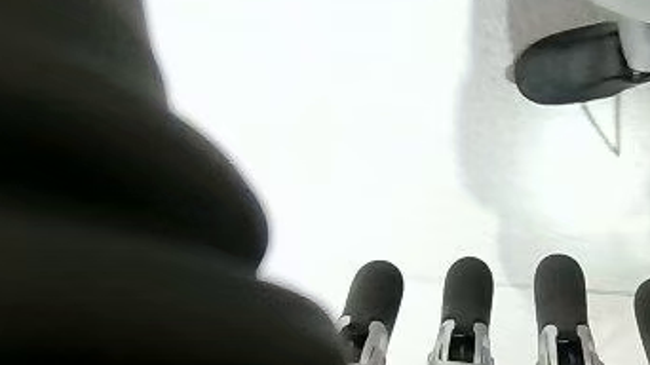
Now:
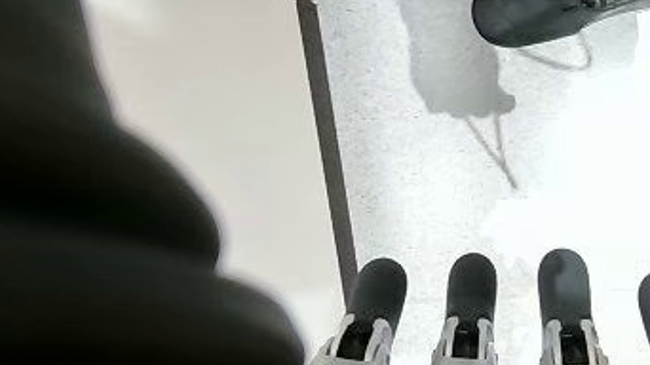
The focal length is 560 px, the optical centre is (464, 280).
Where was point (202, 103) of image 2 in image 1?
out of view
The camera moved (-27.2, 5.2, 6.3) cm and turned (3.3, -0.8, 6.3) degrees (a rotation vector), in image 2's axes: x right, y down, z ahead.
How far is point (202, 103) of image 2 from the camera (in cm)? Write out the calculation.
Same point in image 1: out of view, so can't triangulate
Estimated depth ≈ 35.4 cm
